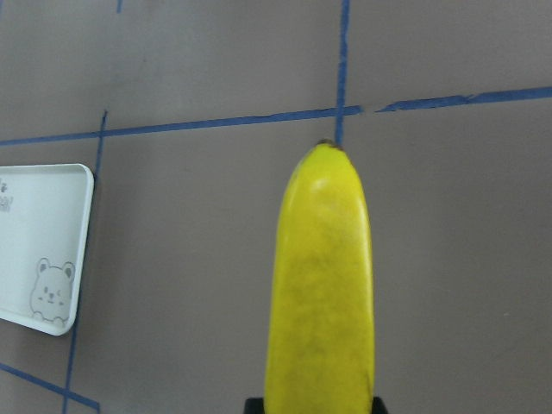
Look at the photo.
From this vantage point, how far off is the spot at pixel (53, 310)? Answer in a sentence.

By my estimate, the spot at pixel (53, 310) is 633 millimetres from the camera.

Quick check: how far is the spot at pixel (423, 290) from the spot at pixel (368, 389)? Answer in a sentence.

The vector from the spot at pixel (423, 290) to the spot at pixel (368, 389) has a length of 268 millimetres.

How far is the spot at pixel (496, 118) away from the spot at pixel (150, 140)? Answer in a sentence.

The actual distance between the spot at pixel (496, 118) and the spot at pixel (150, 140) is close to 444 millimetres.

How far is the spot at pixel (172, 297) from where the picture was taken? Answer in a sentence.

From where the picture was taken, the spot at pixel (172, 297) is about 523 millimetres away.

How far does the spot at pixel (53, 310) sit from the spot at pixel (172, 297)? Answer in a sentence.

The spot at pixel (172, 297) and the spot at pixel (53, 310) sit about 247 millimetres from each other.

